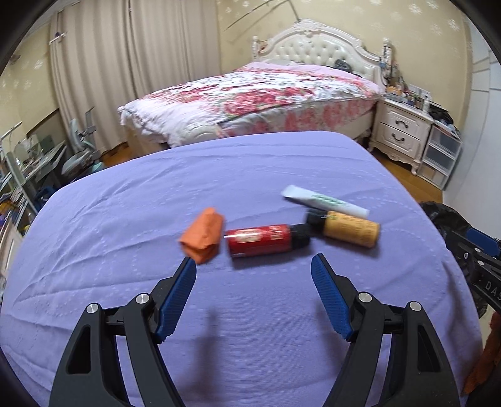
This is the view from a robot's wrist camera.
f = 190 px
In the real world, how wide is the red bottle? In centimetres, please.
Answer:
2.2
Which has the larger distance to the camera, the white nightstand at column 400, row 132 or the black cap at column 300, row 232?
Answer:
white nightstand
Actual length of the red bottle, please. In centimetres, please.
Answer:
6.7
